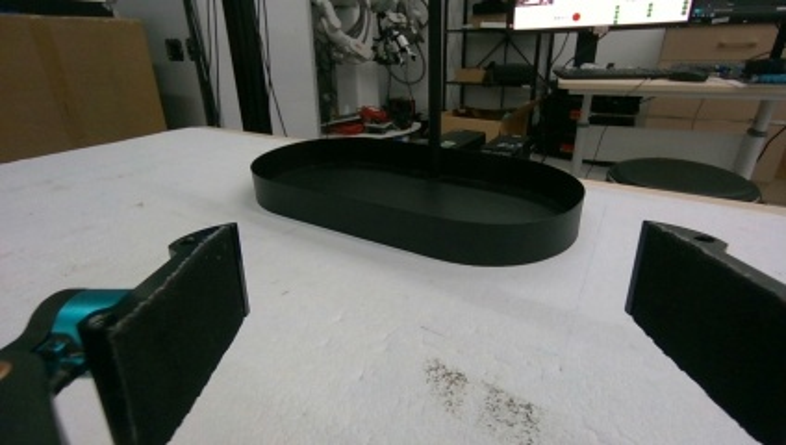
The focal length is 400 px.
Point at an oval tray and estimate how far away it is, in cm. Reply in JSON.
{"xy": [386, 190], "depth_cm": 38.6}
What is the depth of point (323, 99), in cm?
310.1
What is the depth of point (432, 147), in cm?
39.4
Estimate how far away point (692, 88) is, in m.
1.104
